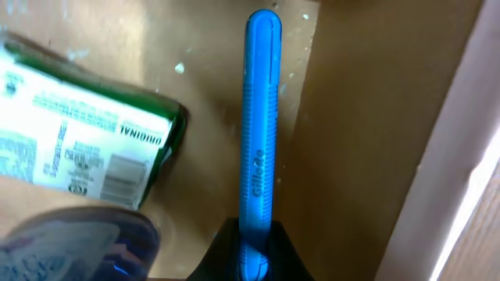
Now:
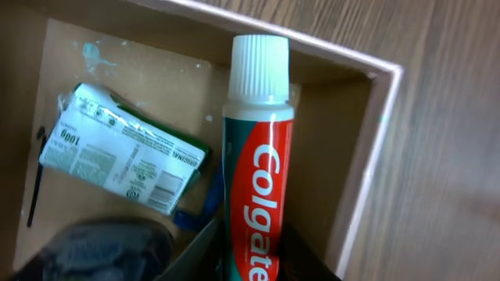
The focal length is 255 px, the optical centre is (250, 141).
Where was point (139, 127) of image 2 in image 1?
[59, 93]
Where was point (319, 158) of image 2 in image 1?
[354, 126]
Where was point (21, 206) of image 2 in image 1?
out of view
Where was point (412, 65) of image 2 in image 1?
out of view
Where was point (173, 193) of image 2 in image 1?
[136, 184]
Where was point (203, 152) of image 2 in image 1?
[168, 122]
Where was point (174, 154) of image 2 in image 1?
[123, 130]
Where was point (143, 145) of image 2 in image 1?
[72, 120]
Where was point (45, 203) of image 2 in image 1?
out of view
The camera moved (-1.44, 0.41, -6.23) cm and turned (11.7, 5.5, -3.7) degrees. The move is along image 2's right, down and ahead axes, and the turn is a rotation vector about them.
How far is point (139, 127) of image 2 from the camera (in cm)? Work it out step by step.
Same point in image 1: (59, 93)
Lens distortion: small
With the camera's turn undone = (59, 93) rotated by (-11.7, -5.5, 3.7) degrees = (25, 130)
Shift in x = 25 − 139 = -114 px
Pixels from centre = 25 − 250 = -225 px
Depth = (focal length × move right − pixels from centre × move ahead) / shift = (255 × (-1.44) − (-225) × (-6.23)) / (-114) = (-367.2 − 1401.75) / (-114) = -1768.95 / (-114) = 15.5 cm
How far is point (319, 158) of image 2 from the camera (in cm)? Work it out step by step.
Same point in image 1: (354, 126)
Lens distortion: small
With the camera's turn undone = (354, 126) rotated by (-11.7, -5.5, 3.7) degrees = (326, 184)
Shift in y = 184 − 158 = 26 px
Pixels from centre = 184 − 141 = 43 px
Depth = (focal length × move down − pixels from centre × move ahead) / shift = (255 × 0.41 − 43 × (-6.23)) / 26 = (104.55 − (-267.89)) / 26 = 372.44 / 26 = 14.3 cm
